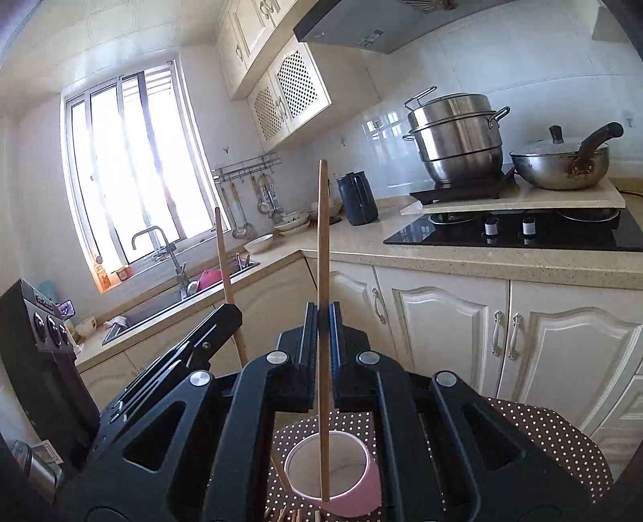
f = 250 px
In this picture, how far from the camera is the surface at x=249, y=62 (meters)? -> 1.005
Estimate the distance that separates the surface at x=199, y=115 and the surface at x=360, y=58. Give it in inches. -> 40.5
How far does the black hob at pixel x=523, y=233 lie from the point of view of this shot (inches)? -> 16.8
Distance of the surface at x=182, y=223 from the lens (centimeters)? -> 136.7
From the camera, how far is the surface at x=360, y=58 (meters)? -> 0.968
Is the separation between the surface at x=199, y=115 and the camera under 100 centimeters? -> no
